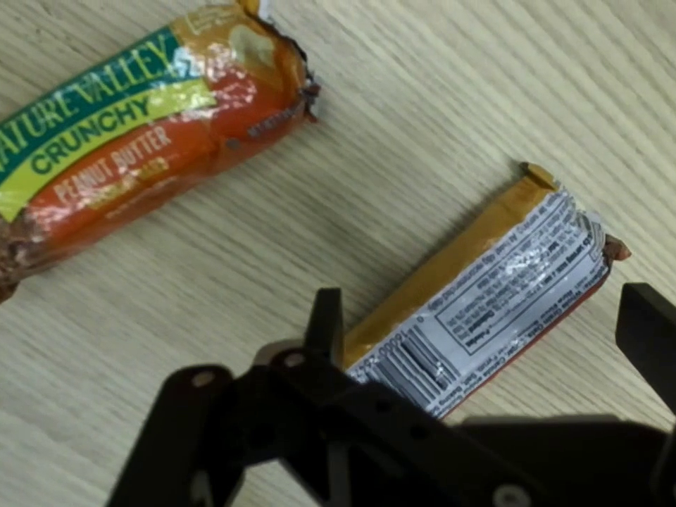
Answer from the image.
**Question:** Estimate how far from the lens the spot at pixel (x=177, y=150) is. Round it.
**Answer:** 15 centimeters

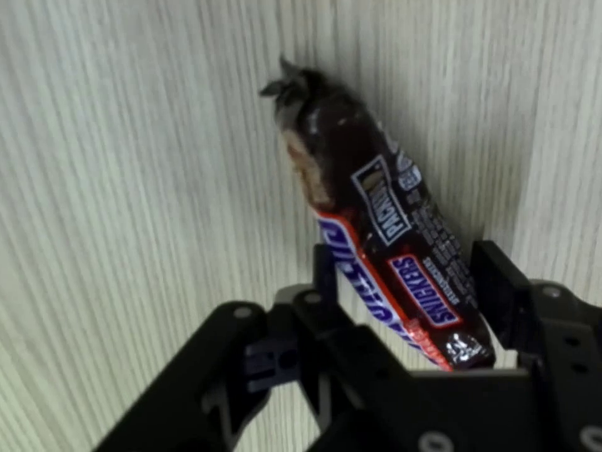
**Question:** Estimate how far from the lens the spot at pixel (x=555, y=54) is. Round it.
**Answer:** 14 centimeters

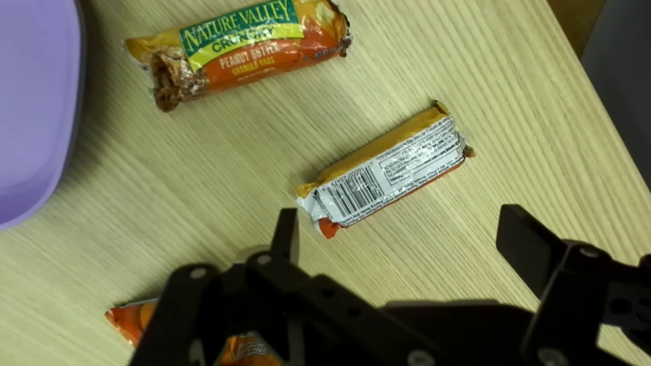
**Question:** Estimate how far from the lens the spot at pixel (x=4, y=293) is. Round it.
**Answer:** 26 centimeters

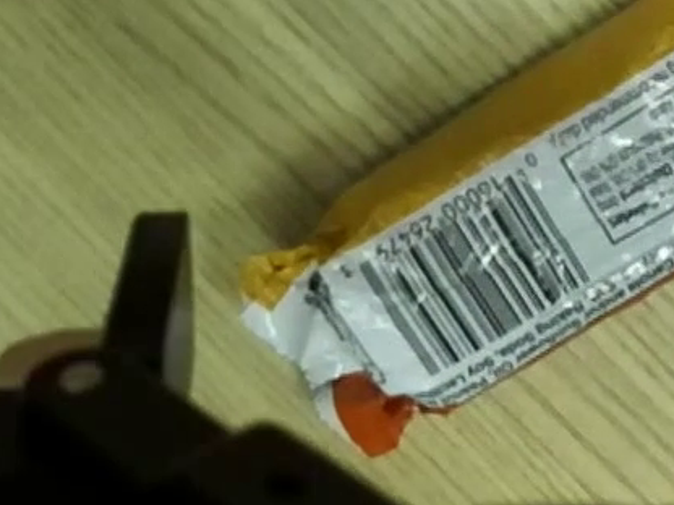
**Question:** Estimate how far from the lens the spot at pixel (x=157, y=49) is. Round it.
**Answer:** 21 centimeters

